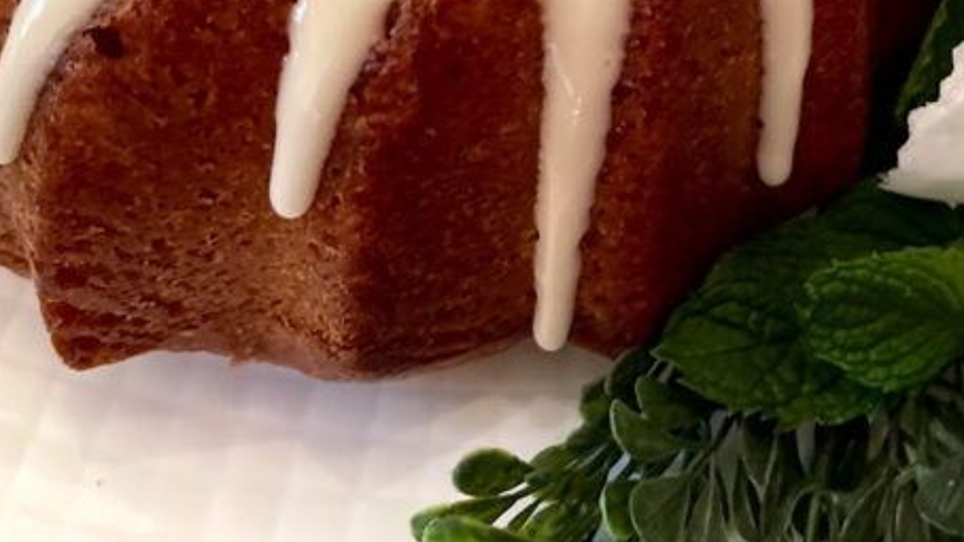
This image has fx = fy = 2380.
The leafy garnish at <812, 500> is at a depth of 331 mm.
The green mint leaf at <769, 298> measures 30 mm across.
